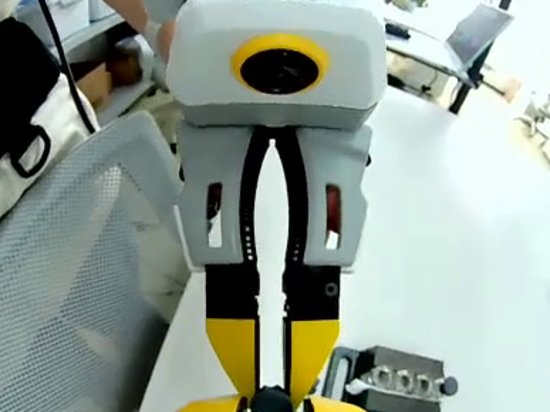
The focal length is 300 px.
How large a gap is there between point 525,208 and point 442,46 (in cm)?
66.3

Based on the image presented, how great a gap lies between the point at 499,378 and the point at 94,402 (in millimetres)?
476

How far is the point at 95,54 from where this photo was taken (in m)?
1.477

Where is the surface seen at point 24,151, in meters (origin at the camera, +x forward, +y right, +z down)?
(0.154, -0.171, -0.046)

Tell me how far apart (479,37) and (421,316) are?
0.804m

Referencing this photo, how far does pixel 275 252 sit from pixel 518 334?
37.8 cm

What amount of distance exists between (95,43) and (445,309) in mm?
2063

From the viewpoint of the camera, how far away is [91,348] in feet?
0.735

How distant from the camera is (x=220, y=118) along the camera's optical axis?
0.112 m

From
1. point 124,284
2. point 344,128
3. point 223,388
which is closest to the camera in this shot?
point 344,128

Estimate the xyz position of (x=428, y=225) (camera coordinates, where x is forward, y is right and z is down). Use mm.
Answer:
(403, 225, 22)

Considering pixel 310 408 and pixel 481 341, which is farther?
pixel 481 341

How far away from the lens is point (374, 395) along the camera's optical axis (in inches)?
8.14

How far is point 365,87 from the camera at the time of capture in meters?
0.089

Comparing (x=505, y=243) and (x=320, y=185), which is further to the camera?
(x=505, y=243)

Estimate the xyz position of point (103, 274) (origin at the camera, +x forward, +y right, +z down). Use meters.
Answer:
(0.251, -0.165, 0.061)

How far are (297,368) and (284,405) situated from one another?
0.059ft

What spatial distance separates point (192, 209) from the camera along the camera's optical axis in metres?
0.121

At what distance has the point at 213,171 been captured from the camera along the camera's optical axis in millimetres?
122

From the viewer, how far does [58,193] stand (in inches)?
7.95

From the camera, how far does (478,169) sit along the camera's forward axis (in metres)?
0.538

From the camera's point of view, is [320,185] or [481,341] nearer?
[320,185]

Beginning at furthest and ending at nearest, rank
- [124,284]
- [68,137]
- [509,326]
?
[509,326], [124,284], [68,137]
